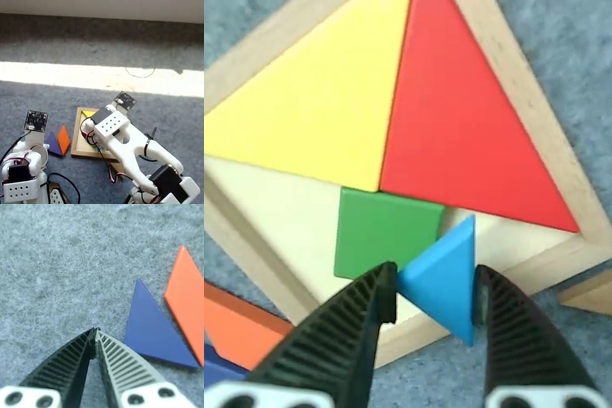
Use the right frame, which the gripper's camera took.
**How far away from the viewer does the tray at pixel (566,170) sit?
[A] 55.9 centimetres
[B] 11.6 centimetres
[C] 25.4 centimetres**
[B]

**Judging from the image, how far is the tray at pixel (566,170) from point (558,101)?
[A] 9.1 centimetres
[B] 2.2 centimetres
[C] 4.4 centimetres**
[B]

**Where along the depth axis is the cyan triangle at pixel (443,285), counting from the camera?
[A] 22.7 centimetres
[B] 11.5 centimetres
[C] 5.9 centimetres**
[B]

**For this image, determine the depth of point (434,208).
[A] 12.5 centimetres
[B] 24.2 centimetres**
[A]

**What's the distance from my viewpoint to point (553,95)?
[A] 11.6 centimetres
[B] 5.7 centimetres**
[A]

**Of the two, point (223,133) and point (578,342), which is closest to the camera?
[A] point (578,342)
[B] point (223,133)**
[B]

